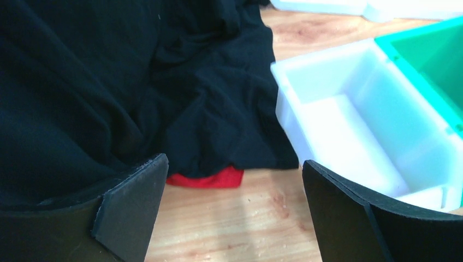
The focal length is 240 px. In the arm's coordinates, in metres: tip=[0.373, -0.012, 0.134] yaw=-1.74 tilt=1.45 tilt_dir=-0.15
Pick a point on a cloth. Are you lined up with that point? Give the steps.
Cloth: pixel (137, 79)
Where the gripper would land, going straight down: (245, 212)
Offset right in the picture ≈ -0.095 m
Offset up in the picture ≈ 0.094 m
Picture right, in the arm's axes = (cos(yaw), sin(yaw)) = (cos(-1.74), sin(-1.74)) = (-0.168, -0.986)
Picture up, in the arm's axes = (-sin(yaw), cos(yaw)) = (0.986, -0.168)
Move = offset right × picture right + offset up × picture up = -0.095 × (-0.168, -0.986) + 0.094 × (0.986, -0.168) = (0.109, 0.078) m
Goal = tip + move = (0.373, -0.012) + (0.109, 0.078) = (0.482, 0.066) m
Length of the move = √(0.109² + 0.078²) = 0.134 m
Lined up (within 0.02 m)? 0.134 ≥ 0.02, so no
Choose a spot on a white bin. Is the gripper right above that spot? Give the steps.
White bin: pixel (362, 125)
Where the gripper would land, going straight down: (245, 212)
Offset right in the picture ≈ 0.147 m
Offset up in the picture ≈ 0.104 m
Picture right, in the arm's axes = (cos(yaw), sin(yaw)) = (cos(-1.74), sin(-1.74)) = (-0.168, -0.986)
Picture up, in the arm's axes = (-sin(yaw), cos(yaw)) = (0.986, -0.168)
Move = offset right × picture right + offset up × picture up = 0.147 × (-0.168, -0.986) + 0.104 × (0.986, -0.168) = (0.078, -0.162) m
Goal = tip + move = (0.373, -0.012) + (0.078, -0.162) = (0.451, -0.174) m
Length of the move = √(0.078² + (-0.162)²) = 0.180 m
Lined up (within 0.02 m)? 0.180 ≥ 0.02, so no
